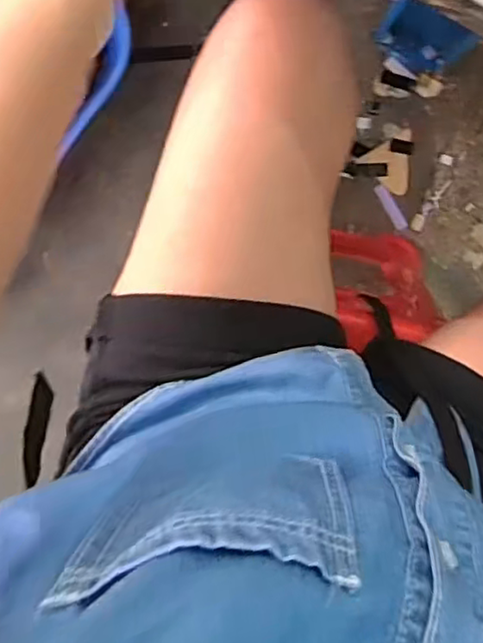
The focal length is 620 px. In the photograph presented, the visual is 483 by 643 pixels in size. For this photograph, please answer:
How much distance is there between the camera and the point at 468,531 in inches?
11.03

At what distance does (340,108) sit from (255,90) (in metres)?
0.075

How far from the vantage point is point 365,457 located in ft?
1.085

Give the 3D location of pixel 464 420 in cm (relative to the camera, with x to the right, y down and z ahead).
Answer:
(16.7, 7.1, 47.0)

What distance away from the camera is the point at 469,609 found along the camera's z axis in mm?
243

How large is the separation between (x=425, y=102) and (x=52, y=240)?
2.187 feet

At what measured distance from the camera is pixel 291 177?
1.505 ft

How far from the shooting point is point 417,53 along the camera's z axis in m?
0.931

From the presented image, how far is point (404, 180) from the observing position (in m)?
1.008

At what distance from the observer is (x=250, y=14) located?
436 millimetres

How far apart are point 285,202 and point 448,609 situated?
0.970 ft

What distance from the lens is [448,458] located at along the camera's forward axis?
0.420 metres

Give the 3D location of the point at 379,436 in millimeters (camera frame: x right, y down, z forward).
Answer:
(75, 58, 346)

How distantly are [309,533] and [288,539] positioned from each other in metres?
0.011

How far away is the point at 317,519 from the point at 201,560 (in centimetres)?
4.9

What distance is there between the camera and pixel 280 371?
1.444ft

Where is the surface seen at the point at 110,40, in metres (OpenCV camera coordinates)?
(-0.178, -0.383, 0.827)
